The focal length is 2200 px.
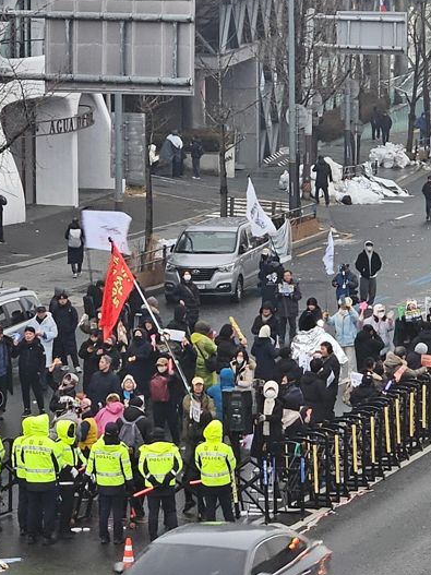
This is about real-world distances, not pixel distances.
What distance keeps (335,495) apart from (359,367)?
6.26 metres

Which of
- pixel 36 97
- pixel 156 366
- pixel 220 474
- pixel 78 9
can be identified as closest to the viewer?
pixel 220 474

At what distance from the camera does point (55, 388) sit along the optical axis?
31.9m

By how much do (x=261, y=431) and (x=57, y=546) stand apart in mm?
3830

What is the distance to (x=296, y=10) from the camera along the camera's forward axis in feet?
245

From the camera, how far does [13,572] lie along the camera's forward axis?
79.1ft

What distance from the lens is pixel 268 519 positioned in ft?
85.8

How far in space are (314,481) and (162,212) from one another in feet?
108

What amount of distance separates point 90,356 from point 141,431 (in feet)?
22.7

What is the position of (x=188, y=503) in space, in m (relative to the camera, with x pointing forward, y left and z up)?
(26.57, 0.33, -2.59)

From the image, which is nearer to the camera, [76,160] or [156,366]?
[156,366]

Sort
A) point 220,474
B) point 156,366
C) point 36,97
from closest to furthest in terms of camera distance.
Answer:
point 220,474 < point 156,366 < point 36,97

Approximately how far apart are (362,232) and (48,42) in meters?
19.1

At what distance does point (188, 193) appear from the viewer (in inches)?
2533

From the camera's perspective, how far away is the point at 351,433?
2796cm

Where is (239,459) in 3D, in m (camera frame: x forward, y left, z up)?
(27.97, -0.30, -2.18)

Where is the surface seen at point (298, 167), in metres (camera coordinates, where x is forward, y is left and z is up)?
(58.39, -2.20, 3.19)

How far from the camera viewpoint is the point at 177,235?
177 feet

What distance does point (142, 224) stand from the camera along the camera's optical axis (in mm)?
56543

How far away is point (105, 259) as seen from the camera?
1979 inches

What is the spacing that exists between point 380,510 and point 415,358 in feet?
20.5

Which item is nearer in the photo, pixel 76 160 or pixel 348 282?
pixel 348 282

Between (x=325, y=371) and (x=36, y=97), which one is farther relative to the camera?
(x=36, y=97)
